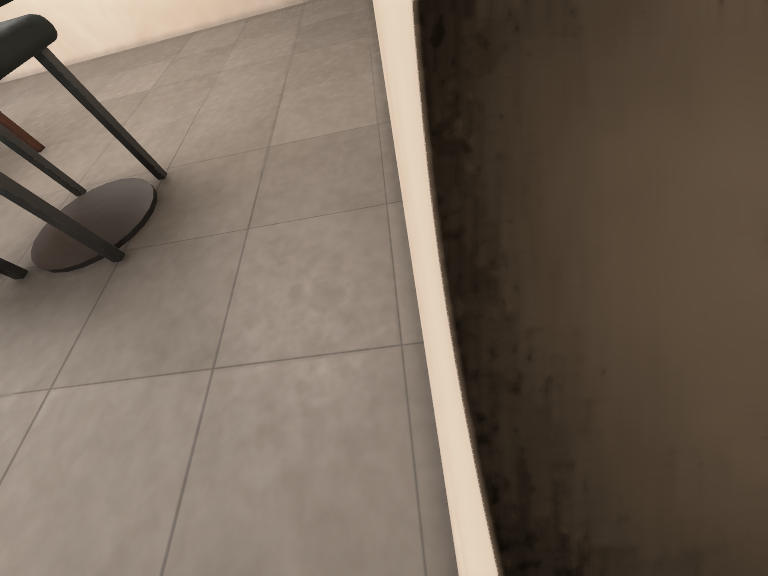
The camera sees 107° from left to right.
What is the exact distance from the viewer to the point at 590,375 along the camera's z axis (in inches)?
3.62

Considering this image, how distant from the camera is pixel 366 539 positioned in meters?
0.46

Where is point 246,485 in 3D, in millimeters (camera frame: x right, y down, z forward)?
(-259, 372, 533)

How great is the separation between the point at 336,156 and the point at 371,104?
0.34 m

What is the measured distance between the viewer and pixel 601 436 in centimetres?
9.1

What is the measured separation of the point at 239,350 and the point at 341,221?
1.471 ft

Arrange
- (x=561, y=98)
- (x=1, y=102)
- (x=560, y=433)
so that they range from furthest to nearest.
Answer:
1. (x=1, y=102)
2. (x=560, y=433)
3. (x=561, y=98)

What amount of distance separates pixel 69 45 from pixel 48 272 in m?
2.62

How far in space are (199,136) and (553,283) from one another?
1.64 meters

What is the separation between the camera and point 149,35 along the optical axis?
2219mm

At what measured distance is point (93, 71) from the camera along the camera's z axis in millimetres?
2121

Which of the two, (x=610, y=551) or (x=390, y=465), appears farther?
(x=390, y=465)

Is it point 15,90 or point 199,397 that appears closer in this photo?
point 199,397

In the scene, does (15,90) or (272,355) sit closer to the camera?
(272,355)

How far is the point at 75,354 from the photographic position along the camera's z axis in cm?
76.4

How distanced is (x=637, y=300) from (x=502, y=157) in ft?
0.32

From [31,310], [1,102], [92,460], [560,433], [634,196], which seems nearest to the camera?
[634,196]

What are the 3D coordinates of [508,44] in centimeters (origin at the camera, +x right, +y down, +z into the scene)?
(5.1, -9.9, 11.5)

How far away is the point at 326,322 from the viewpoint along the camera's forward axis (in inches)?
26.94

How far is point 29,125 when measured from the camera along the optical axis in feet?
5.74

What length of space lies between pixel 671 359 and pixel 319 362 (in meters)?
0.63

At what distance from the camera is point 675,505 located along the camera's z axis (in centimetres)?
6.5

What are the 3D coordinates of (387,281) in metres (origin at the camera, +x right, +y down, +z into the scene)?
(0.009, -0.016, 0.715)
